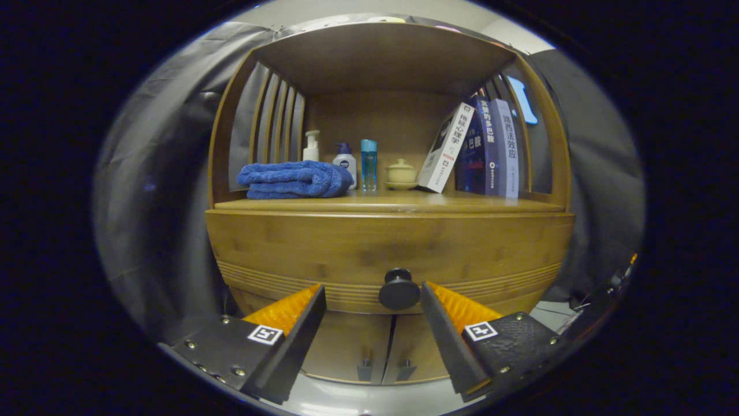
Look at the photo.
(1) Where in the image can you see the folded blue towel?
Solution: 294,179
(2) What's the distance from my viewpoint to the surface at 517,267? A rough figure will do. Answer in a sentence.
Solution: From the viewpoint of this photo, the surface at 517,267 is 197 millimeters away.
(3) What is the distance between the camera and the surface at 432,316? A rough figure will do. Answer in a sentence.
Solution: In this image, the depth of the surface at 432,316 is roughly 110 millimeters.
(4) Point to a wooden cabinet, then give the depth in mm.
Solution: 346,247, 201 millimeters
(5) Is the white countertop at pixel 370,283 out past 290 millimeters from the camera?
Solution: This photo doesn't show any white countertop.
